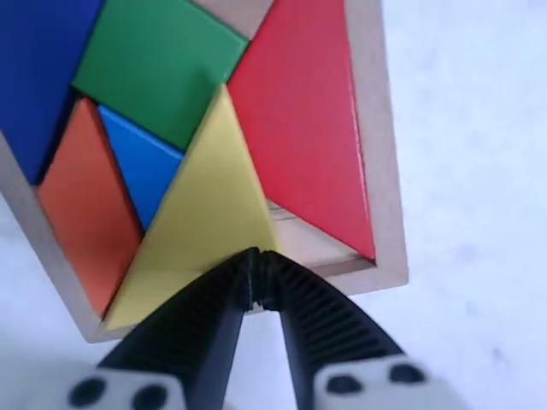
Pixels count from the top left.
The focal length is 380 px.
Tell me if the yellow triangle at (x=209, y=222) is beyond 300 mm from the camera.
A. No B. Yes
A.

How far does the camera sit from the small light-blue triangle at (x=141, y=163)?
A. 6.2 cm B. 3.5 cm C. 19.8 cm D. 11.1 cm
D.

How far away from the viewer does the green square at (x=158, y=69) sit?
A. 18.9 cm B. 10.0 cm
B.

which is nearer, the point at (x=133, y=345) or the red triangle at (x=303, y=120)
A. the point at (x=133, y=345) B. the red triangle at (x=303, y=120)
A.

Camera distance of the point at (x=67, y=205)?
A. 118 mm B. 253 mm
A.

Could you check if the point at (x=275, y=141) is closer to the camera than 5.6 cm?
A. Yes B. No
B.

